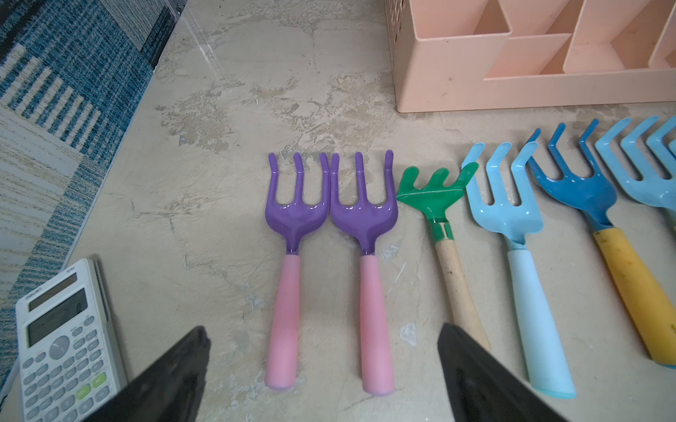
The three-part move needed to put the fingertips on the calculator is 22.6 cm to the left, 13.5 cm down and 6.0 cm forward.
Before approaching the peach file organiser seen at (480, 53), the arm must first move 14.5 cm to the right and 10.7 cm up.
To line up with the glossy purple rake seen at (294, 218), the gripper must shift left.
The fingertips would come level with the glossy purple rake seen at (294, 218) after a forward move of 16.1 cm.
Along the gripper's pointing direction, the peach file organiser lies ahead of the fingertips by 20.0 cm.
